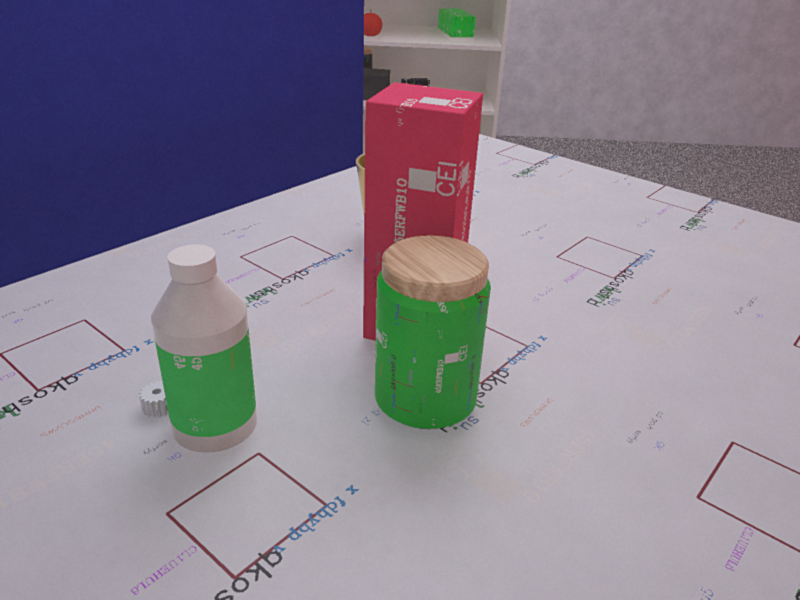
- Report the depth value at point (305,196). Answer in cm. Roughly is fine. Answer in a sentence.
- In camera coordinates, point (305,196) has a depth of 89 cm.
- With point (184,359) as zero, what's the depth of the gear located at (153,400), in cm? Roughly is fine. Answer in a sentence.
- The difference in camera distance, the gear located at (153,400) minus point (184,359), is 7 cm.
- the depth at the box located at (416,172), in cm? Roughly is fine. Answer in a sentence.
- Seen from the camera, the box located at (416,172) lies at a depth of 52 cm.
